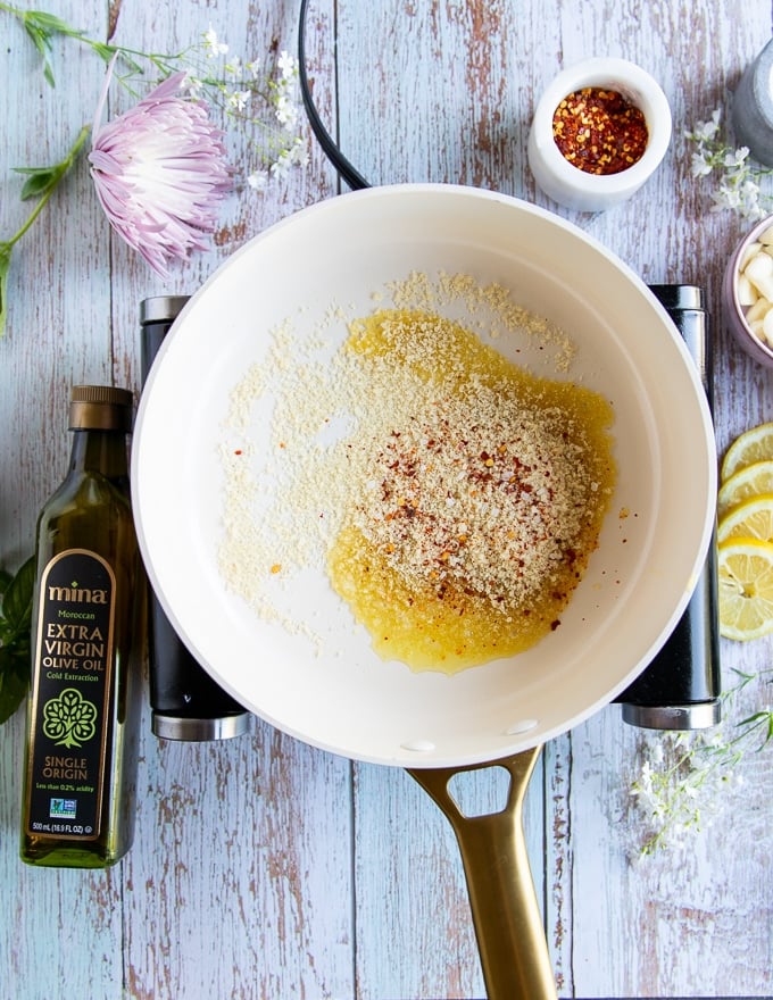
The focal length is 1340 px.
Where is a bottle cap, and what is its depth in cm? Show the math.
Position in the image: (100, 408)
Opposite edges: (69, 406), (131, 410)
Span in pixels = sqrt((131 - 69)^2 + (410 - 406)^2) = 62 px
Physical span: about 3.0 cm
Distance = focal length * physical span / span in pixels = 1340 * 3.0 / 62 = 64.8 cm
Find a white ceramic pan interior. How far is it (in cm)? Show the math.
Position in the image: (327, 635)
Opposite edges: (418, 185), (432, 763)
Span in pixels = sqrt((432 - 418)^2 + (763 - 185)^2) = 578 px
Physical span: about 28.9 cm
Distance = focal length * physical span / span in pixels = 1340 * 28.9 / 578 = 67.0 cm
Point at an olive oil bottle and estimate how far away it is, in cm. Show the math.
Position in the image: (85, 651)
Opposite edges: (75, 866), (99, 385)
Span in pixels = sqrt((99 - 75)^2 + (866 - 385)^2) = 482 px
Physical span: about 23.8 cm
Distance = focal length * physical span / span in pixels = 1340 * 23.8 / 482 = 66.2 cm
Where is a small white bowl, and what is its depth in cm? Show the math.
Position in the image: (573, 176)
Opposite edges: (558, 202), (638, 66)
Span in pixels = sqrt((638 - 558)^2 + (202 - 66)^2) = 158 px
Physical span: about 7.9 cm
Distance = focal length * physical span / span in pixels = 1340 * 7.9 / 158 = 67.0 cm
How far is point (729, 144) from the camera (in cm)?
71.1
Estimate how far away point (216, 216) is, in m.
0.704
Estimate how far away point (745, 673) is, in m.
0.709
